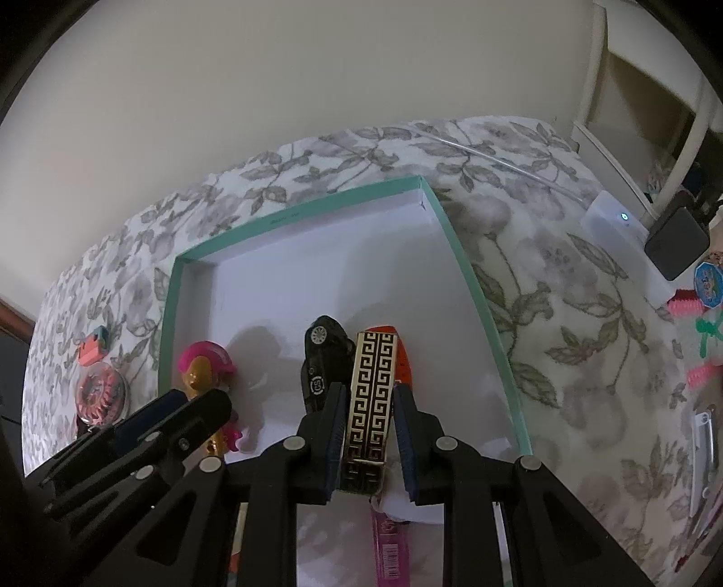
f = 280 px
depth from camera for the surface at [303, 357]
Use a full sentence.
In this image, the depth of the surface at [303, 357] is roughly 18.2 centimeters.

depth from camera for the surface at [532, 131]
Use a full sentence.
In this image, the depth of the surface at [532, 131] is roughly 25.5 centimeters.

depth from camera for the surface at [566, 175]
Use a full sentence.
In this image, the depth of the surface at [566, 175] is roughly 21.9 centimeters.

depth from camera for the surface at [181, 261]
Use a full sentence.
In this image, the depth of the surface at [181, 261] is roughly 21.5 centimeters.

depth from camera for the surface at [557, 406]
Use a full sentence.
In this image, the depth of the surface at [557, 406] is roughly 14.3 centimeters.

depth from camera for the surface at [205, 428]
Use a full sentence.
In this image, the depth of the surface at [205, 428] is roughly 10.3 centimeters.

